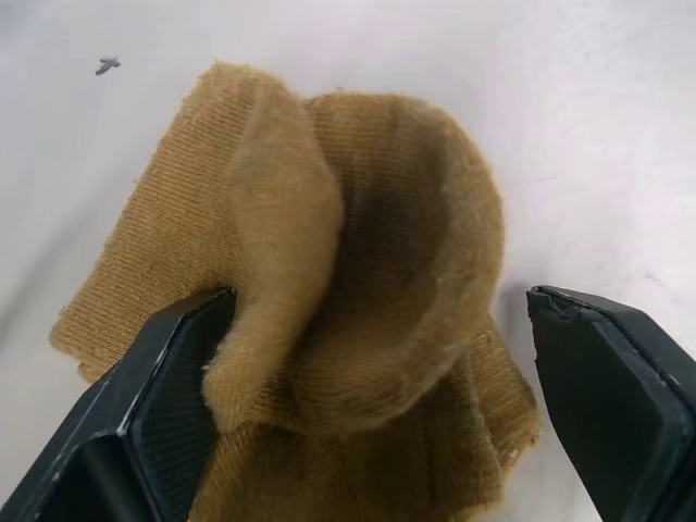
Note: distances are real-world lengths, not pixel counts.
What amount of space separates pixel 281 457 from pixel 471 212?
0.059m

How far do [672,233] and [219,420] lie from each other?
4.43 inches

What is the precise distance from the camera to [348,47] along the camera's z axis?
133 millimetres

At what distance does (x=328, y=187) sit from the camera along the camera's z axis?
8.4 cm

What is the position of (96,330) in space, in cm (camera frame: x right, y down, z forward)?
(-5.5, 1.6, 9.5)

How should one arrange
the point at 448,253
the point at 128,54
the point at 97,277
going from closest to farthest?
the point at 448,253
the point at 97,277
the point at 128,54

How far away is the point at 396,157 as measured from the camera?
81mm

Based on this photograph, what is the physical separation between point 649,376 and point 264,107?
8.1 centimetres

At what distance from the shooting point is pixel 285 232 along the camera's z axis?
0.081m

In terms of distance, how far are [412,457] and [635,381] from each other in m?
0.040

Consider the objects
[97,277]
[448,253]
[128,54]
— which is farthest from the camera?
[128,54]

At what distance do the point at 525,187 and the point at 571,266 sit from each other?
0.077 feet

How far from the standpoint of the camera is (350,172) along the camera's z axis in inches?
3.46

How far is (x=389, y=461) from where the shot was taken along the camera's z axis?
0.269 ft

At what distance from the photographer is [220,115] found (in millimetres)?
92

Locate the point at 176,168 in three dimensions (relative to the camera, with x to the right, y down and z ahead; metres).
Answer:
(-0.038, -0.021, 0.099)

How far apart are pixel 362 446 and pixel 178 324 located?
0.137 feet

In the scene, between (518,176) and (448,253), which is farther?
(518,176)

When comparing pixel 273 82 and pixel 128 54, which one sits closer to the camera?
pixel 273 82

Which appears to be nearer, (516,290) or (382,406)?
(382,406)

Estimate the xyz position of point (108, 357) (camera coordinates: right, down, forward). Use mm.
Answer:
(-51, 21, 93)

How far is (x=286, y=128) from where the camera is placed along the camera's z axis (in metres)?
0.084

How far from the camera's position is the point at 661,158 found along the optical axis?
111 mm
